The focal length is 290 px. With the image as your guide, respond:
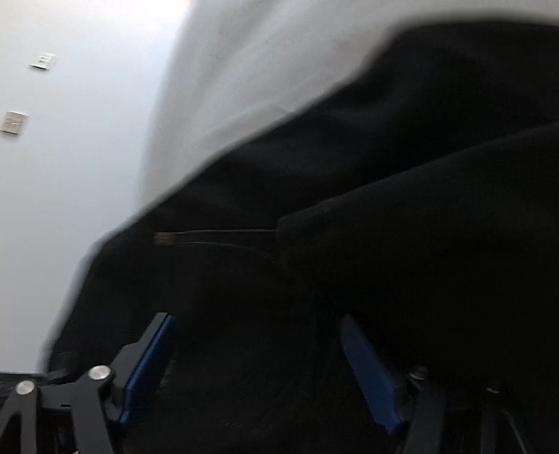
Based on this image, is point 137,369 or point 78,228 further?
point 78,228

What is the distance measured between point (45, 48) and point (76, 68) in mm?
245

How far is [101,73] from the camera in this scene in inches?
40.46

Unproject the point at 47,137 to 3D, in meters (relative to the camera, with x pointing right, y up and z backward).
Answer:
(-0.909, 0.369, -0.813)

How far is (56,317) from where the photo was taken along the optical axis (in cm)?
73.5

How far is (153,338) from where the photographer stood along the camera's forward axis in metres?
0.091

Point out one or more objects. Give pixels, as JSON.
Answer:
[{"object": "pants", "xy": [420, 221]}]

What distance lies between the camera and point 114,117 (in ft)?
3.443

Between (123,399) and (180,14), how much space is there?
2.146m

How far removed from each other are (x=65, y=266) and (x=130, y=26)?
1.382 m

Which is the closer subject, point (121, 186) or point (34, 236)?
point (34, 236)

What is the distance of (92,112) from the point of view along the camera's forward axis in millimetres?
975

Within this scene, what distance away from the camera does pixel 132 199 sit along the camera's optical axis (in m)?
1.050

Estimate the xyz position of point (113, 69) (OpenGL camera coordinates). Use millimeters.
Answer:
(-799, 791, -1077)

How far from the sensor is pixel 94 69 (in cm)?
100.5

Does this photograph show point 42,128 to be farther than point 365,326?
Yes

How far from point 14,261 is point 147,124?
0.842m

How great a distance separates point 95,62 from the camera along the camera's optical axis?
1.011 m
